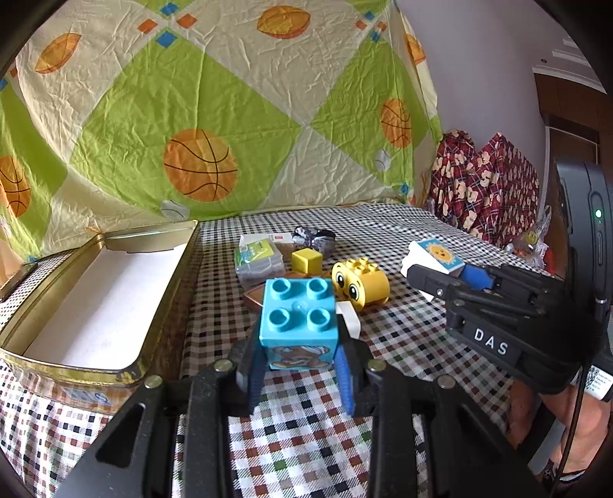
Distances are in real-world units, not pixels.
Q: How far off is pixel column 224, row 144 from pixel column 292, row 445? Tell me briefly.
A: Straight line: 49 centimeters.
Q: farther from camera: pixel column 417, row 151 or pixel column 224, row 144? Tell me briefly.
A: pixel column 417, row 151
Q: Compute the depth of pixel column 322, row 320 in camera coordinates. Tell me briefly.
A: 9 centimeters or so.
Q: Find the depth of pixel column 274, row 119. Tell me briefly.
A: I'd estimate 44 centimeters.
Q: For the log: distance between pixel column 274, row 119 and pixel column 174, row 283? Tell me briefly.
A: About 42 centimeters, straight-line.
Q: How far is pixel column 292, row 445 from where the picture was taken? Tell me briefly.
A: That's 10 centimeters.
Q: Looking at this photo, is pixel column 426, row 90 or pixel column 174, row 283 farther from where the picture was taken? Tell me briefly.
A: Pixel column 426, row 90, I'd say.
